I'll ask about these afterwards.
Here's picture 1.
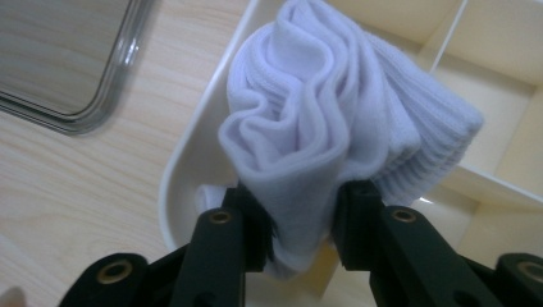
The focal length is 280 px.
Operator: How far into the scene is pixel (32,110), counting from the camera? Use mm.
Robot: approx. 187mm
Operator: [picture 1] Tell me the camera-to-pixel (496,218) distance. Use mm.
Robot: approx. 127mm
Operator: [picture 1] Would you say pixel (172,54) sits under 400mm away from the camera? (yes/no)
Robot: yes
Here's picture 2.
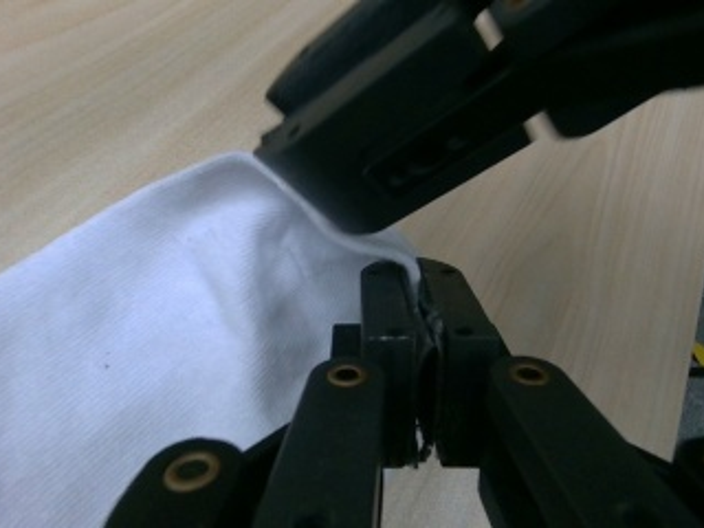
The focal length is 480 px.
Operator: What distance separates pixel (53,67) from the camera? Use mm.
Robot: approx. 151mm
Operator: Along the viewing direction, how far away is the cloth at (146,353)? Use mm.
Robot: approx. 116mm
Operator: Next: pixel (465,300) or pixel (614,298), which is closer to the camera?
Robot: pixel (465,300)
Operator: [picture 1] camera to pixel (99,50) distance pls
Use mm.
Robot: approx. 183mm
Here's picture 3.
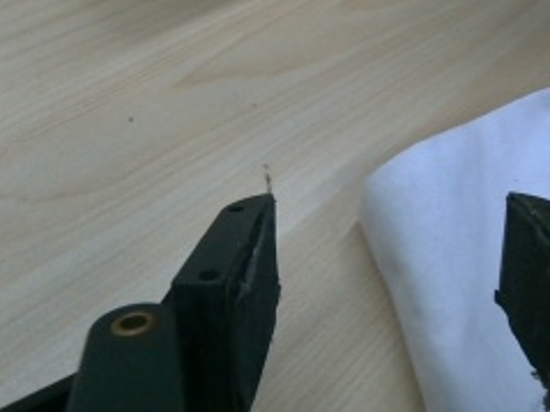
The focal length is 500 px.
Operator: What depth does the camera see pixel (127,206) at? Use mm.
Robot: approx. 166mm
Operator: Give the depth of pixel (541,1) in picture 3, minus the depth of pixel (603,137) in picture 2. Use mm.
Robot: 33mm
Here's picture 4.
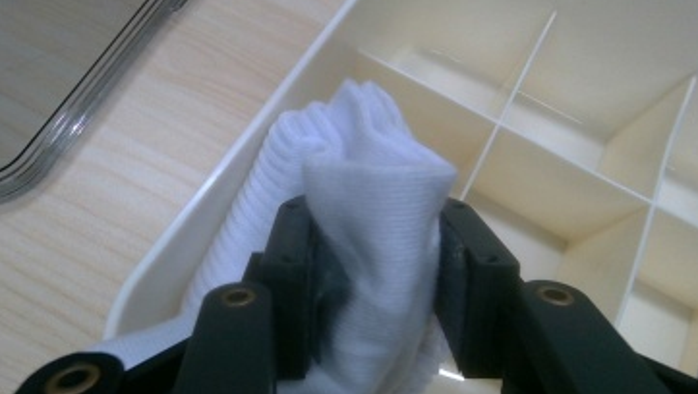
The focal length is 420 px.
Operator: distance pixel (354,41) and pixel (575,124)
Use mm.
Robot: approx. 129mm
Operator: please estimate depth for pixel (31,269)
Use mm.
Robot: approx. 166mm
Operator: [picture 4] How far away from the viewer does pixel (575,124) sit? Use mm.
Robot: approx. 216mm
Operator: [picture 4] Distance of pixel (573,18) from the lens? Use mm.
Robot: approx. 178mm
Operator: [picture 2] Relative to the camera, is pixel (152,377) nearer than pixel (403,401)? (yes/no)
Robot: no
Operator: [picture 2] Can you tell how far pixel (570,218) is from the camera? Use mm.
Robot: approx. 187mm
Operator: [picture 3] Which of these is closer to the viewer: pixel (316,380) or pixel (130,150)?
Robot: pixel (316,380)
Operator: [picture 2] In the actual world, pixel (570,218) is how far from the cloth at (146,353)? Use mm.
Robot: approx. 159mm
